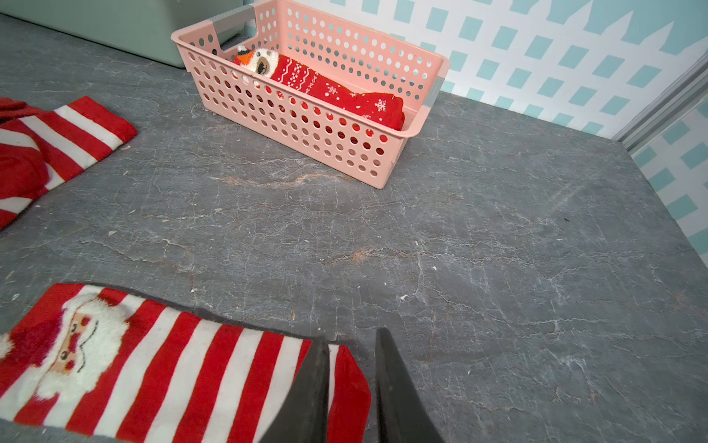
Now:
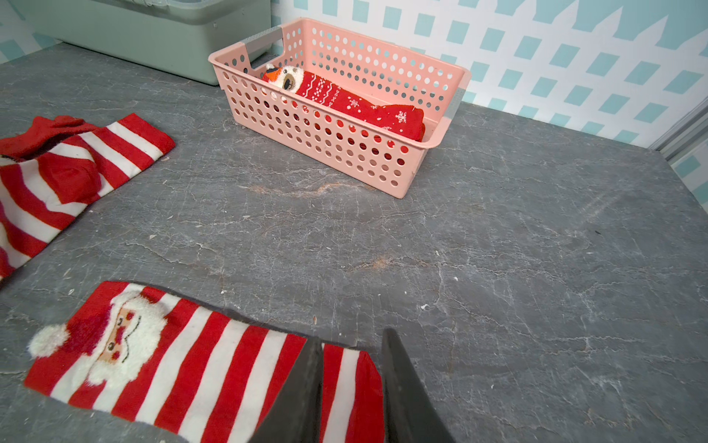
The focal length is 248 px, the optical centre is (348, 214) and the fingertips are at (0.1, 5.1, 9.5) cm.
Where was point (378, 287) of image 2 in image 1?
[357, 279]
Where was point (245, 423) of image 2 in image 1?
[219, 428]
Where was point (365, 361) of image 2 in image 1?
[345, 355]
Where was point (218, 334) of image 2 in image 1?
[187, 336]
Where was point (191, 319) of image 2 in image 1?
[157, 321]
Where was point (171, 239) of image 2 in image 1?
[134, 235]
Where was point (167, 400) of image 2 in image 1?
[131, 410]
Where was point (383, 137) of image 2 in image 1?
[362, 125]
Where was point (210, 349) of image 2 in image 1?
[179, 352]
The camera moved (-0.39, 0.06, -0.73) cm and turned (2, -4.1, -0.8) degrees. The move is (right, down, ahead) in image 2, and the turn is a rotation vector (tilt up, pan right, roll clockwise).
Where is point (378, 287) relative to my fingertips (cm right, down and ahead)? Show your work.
Match in image 1: (357, 279)
Lens distortion: small
With the camera's turn undone = (357, 279) rotated by (-2, 4.1, 0.8) degrees = (374, 289)
Disparity in x = 374 - 378 = -4 px, too small to triangulate
Estimated depth ≈ 24.1 cm
Right of the camera ≈ 2.9 cm
Down from the camera ≈ 6.5 cm
Offset = (right, down, depth) - fingertips = (2.9, 6.5, 24.1) - (0.1, 5.1, 9.5) = (2.8, 1.4, 14.6) cm
Would closing now pinch that exact spot? no
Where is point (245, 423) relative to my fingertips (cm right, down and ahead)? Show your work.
Match in image 1: (219, 428)
Lens distortion: small
With the camera's turn undone = (219, 428) rotated by (-2, 4.1, 0.8) degrees = (234, 434)
Disparity in x = 234 - 245 = -11 px
Pixels from centre = 234 - 348 = -114 px
Depth = (focal length · move right - pixels from centre · move ahead) / disparity = (248 · (-0.39) - (-114) · (-0.73)) / (-11) = (-96.72 - 83.22) / (-11) = -179.94 / (-11) = 16.4 cm
Right of the camera ≈ -6.8 cm
Down from the camera ≈ 12.9 cm
Offset = (right, down, depth) - fingertips = (-6.8, 12.9, 16.4) - (0.1, 5.1, 9.5) = (-6.9, 7.8, 6.9) cm
Would closing now pinch that exact spot? no
